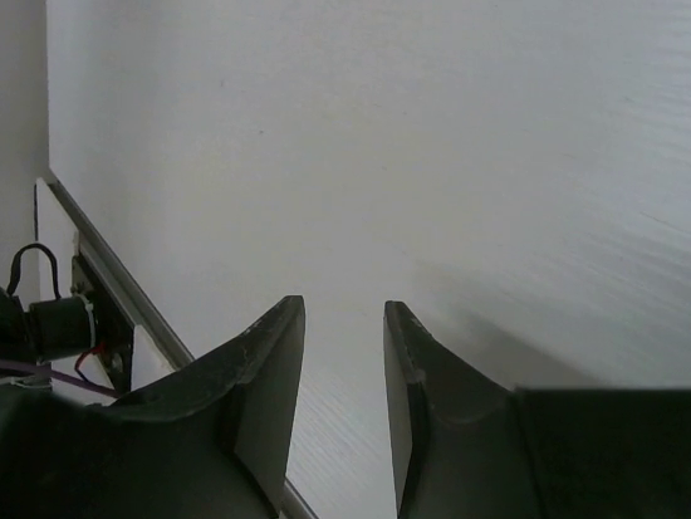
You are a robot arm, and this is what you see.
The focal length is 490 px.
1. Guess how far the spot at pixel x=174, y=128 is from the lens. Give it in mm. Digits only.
367
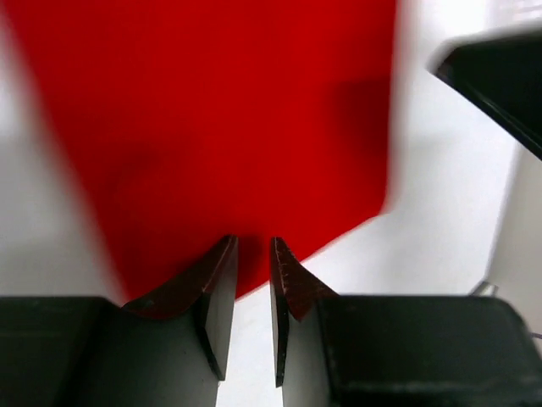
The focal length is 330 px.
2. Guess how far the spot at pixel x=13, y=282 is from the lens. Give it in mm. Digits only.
116
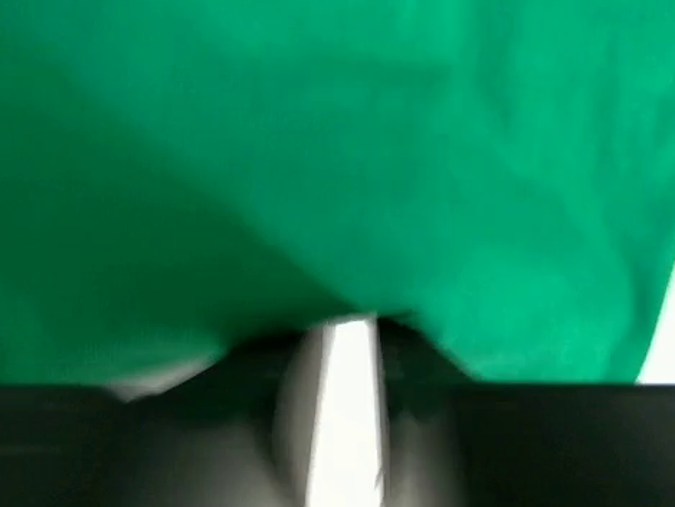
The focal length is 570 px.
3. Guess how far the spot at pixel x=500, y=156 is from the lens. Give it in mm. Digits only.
186
